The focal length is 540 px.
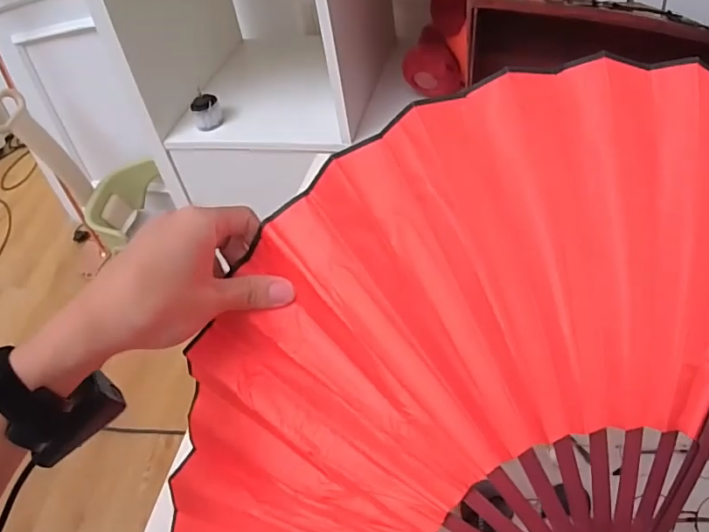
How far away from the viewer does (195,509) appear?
0.34m

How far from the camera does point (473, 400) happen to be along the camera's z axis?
0.879ft

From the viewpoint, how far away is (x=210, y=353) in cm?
33.1

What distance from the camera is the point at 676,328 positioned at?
227 mm

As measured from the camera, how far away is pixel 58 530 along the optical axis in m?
1.10

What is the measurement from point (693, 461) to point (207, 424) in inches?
11.75

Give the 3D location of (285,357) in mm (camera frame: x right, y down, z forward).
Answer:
(-41, 54, 311)

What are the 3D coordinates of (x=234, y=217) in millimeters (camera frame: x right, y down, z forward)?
(-71, -29, 311)

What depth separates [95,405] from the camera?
0.28 metres

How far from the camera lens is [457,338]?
27.4 cm

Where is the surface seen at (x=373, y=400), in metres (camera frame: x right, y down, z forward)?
(0.010, 0.074, 0.288)

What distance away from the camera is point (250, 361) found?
1.053 feet

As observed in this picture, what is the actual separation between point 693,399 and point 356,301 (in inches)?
7.40

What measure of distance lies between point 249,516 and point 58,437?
0.13 m

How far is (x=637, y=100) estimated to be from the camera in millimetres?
248
